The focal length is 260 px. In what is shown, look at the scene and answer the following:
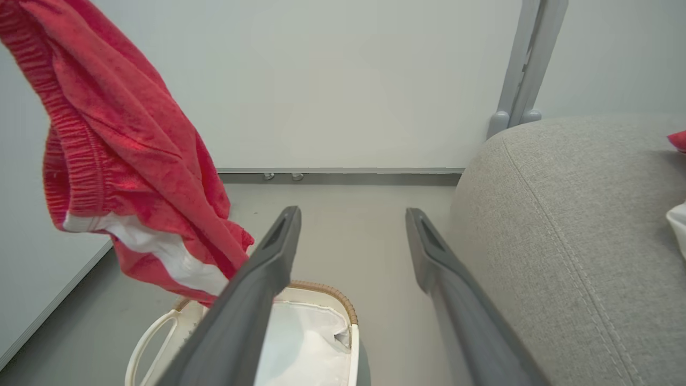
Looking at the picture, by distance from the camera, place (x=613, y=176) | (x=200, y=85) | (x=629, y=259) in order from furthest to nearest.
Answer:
(x=200, y=85), (x=613, y=176), (x=629, y=259)

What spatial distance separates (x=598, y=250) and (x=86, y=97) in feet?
1.196

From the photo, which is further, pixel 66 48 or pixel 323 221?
pixel 323 221

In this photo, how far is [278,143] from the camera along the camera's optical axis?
30.57 inches

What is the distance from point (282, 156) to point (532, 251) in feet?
2.306

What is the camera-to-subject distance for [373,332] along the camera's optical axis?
52.4cm

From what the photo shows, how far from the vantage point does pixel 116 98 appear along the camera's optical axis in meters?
0.151

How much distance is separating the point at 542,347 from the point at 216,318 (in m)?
0.244

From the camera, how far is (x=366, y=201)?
81.8 cm

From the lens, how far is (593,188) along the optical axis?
236 millimetres

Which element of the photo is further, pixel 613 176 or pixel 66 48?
pixel 613 176

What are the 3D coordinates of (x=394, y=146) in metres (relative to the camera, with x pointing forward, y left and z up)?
(0.723, -0.137, 0.177)

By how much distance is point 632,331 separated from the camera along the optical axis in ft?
0.519

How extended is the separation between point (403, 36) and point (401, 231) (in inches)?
17.65

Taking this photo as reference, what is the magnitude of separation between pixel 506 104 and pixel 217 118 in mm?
750

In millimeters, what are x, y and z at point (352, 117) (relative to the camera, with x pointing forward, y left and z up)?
(684, -23, 242)

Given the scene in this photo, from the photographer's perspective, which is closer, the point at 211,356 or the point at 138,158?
the point at 211,356

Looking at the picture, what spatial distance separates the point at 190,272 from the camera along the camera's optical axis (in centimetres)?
20.9

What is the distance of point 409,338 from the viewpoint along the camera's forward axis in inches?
19.91

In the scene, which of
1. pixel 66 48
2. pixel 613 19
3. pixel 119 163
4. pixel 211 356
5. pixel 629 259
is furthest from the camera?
pixel 613 19

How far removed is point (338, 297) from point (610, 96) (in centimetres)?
72.0

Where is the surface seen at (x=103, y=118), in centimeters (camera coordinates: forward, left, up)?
(15.0, 14.1, 5.4)

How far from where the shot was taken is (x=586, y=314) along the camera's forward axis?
0.181 metres
